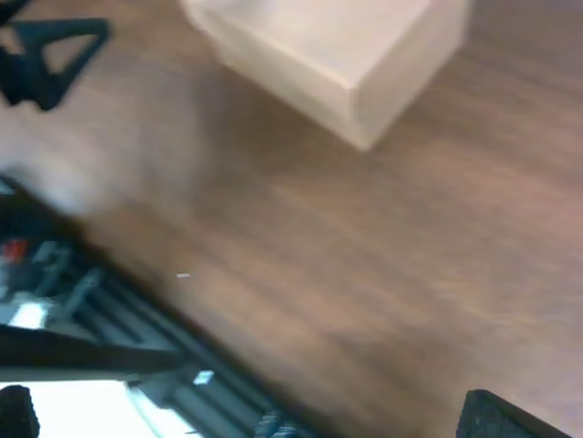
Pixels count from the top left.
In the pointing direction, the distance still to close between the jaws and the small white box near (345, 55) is 0.27m.
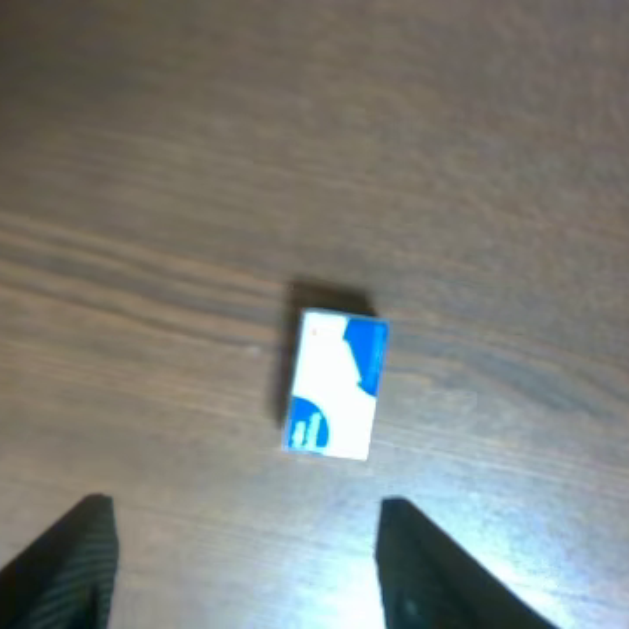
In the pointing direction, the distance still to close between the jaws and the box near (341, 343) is 0.11m.
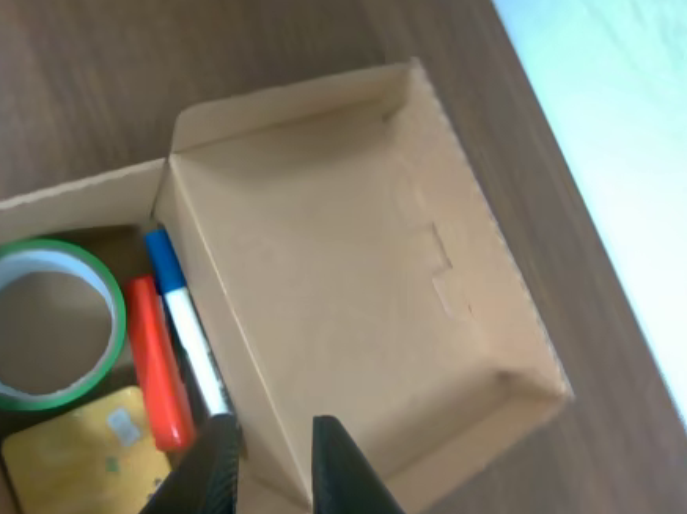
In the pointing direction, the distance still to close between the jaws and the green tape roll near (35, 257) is 0.18m.
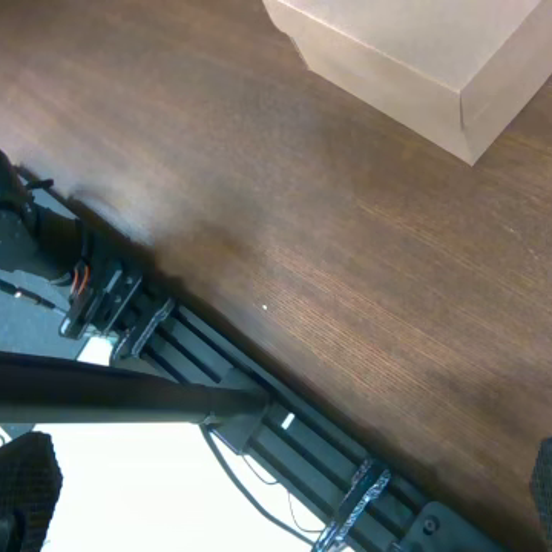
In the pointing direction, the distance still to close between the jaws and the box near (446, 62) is 0.26m.
